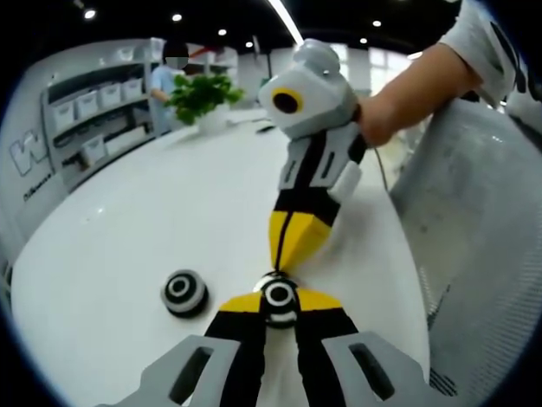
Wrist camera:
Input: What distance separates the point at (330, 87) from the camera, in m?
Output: 0.118 m
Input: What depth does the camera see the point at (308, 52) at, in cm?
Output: 11.3 cm
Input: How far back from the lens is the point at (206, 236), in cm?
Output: 20.6 cm
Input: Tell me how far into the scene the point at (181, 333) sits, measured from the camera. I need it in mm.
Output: 108 mm
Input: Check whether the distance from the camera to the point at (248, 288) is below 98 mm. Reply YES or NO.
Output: NO
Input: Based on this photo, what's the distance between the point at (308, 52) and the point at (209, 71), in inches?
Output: 143.4 in
